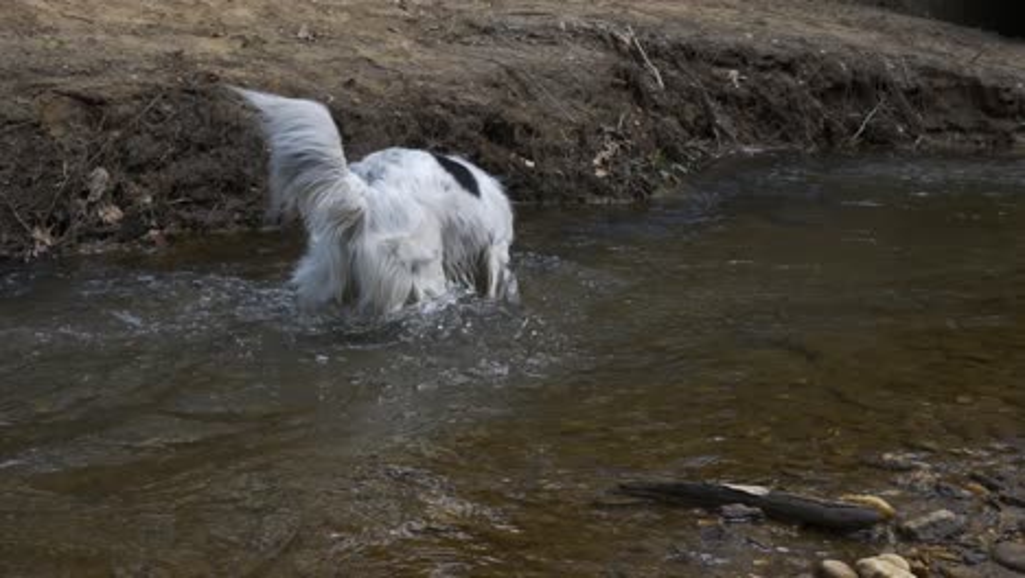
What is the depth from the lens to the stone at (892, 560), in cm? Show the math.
Opposite edges: (878, 555), (910, 570)
True span parallel to the image plane ≈ 11.7 cm
Span in the image = √((910 − 878)² + (570 − 555)²) = 35 px
Focal length ≈ 1240 px
Depth = focal length × true span / span in the image = 1240 × 11.7 / 35 = 414.5 cm
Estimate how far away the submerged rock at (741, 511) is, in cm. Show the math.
Opposite edges: (719, 512), (763, 512)
True span parallel to the image plane ≈ 15.5 cm
Span in the image = 763 − 719 = 44 px
Depth = focal length × true span / span in the image = 1240 × 15.5 / 44 = 436.8 cm
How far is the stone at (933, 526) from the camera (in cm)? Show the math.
Opposite edges: (902, 534), (966, 518)
True span parallel to the image plane ≈ 23.1 cm
Span in the image = √((966 − 902)² + (534 − 518)²) = 66 px
Depth = focal length × true span / span in the image = 1240 × 23.1 / 66 = 434.0 cm
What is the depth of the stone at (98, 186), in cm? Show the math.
Opposite edges: (99, 166), (93, 202)
True span parallel to the image plane ≈ 24.5 cm
Span in the image = √((99 − 93)² + (202 − 166)²) = 36 px
Depth = focal length × true span / span in the image = 1240 × 24.5 / 36 = 843.9 cm
